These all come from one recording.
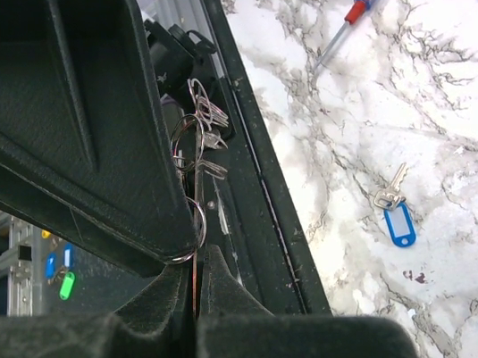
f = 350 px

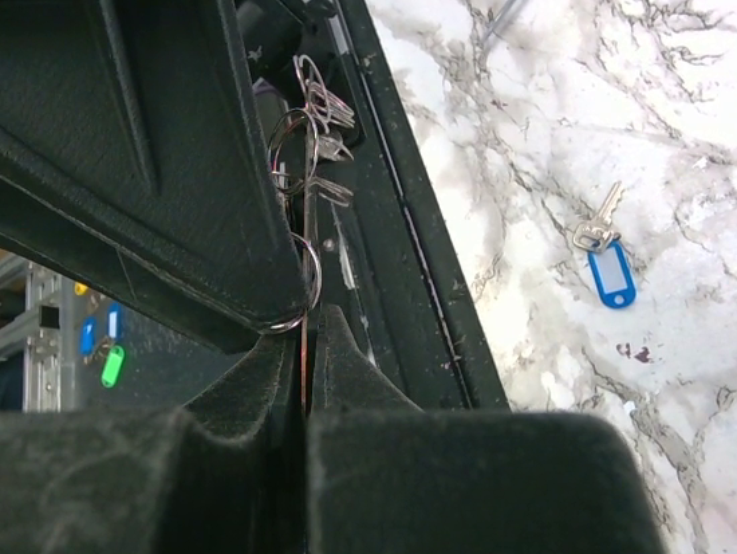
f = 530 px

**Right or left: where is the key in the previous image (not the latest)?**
right

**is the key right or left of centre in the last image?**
right

